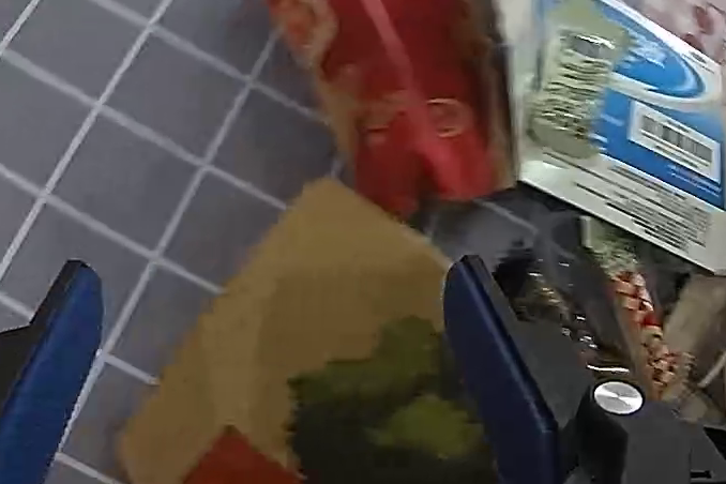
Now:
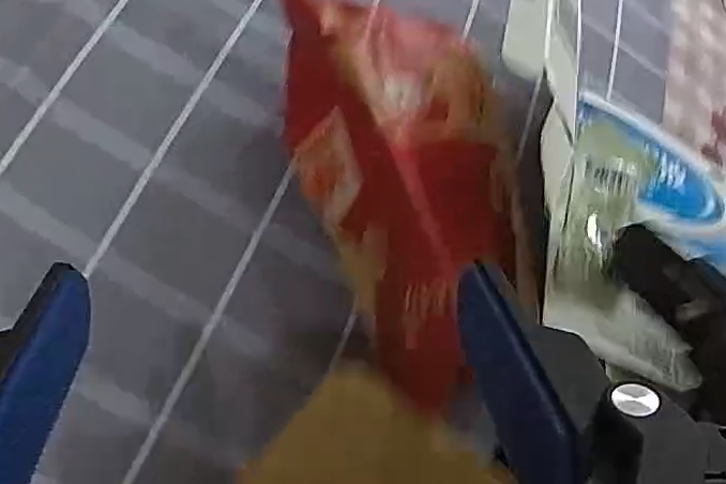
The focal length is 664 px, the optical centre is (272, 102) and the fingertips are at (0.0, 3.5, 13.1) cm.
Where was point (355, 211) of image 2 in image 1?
[331, 54]
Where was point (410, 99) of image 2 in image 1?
out of view
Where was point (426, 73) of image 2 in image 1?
out of view
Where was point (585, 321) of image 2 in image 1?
[560, 174]
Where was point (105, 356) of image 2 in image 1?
[104, 194]
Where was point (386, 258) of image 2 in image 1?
[359, 92]
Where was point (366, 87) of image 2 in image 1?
out of view
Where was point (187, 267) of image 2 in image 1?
[180, 116]
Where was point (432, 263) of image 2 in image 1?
[397, 82]
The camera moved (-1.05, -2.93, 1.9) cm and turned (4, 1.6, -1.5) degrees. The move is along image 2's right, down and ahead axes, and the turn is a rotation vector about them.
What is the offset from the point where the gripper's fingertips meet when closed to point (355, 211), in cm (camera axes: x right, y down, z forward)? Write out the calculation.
Match in image 1: (331, 54)
Lens distortion: small
Without the rotation = (331, 54) rotated by (-4, -1.6, 1.5) degrees = (313, 102)
Parallax in y = 102 - 211 = -109 px
Pixels from centre = 102 - 102 = 0 px
Depth = (focal length * move down - pixels from centre * move ahead) / parallax = (664 * (-2.93) - 0 * 1.9) / (-109) = (-1945.52 - 0) / (-109) = -1945.52 / (-109) = 17.8 cm
Right of the camera = (x - centre x) * depth / focal length = (355 - 272) * 17.8 / 664 = 2.2 cm
Down from the camera = (y - centre y) * depth / focal length = (211 - 102) * 17.8 / 664 = 2.9 cm
From the fingertips = (right, down, depth) - fingertips = (2.2, 2.9, 17.8) - (0.0, 3.5, 13.1) = (2.2, -0.6, 4.7) cm
Between the fingers? no
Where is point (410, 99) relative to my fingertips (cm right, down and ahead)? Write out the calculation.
Match in image 1: out of view, so can't triangulate
Depth ~ 16.9 cm
Right of the camera = (x - centre x) * depth / focal length = (410 - 272) * 16.9 / 664 = 3.5 cm
Down from the camera = (y - centre y) * depth / focal length = (99 - 102) * 16.9 / 664 = -0.1 cm
From the fingertips = (right, down, depth) - fingertips = (3.5, -0.1, 16.9) - (0.0, 3.5, 13.1) = (3.5, -3.6, 3.8) cm
Between the fingers? no
